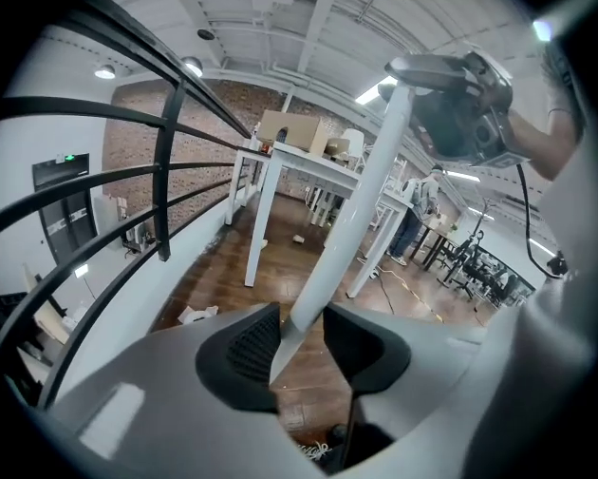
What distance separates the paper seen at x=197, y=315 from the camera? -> 0.529 m
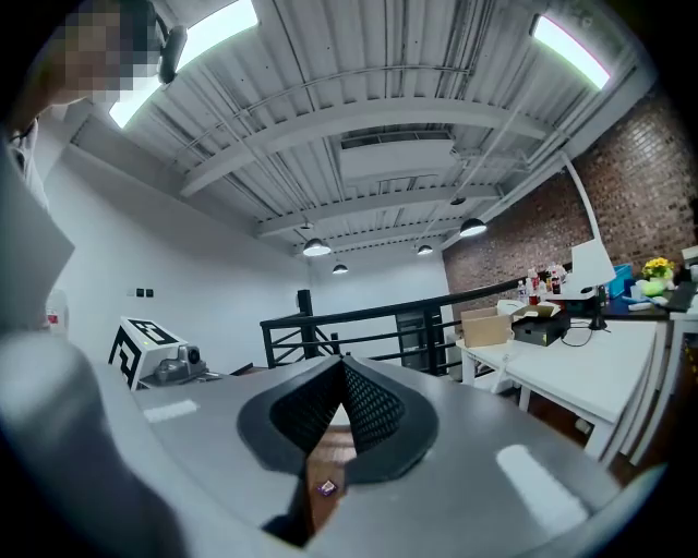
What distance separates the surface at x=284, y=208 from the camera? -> 3.162 m
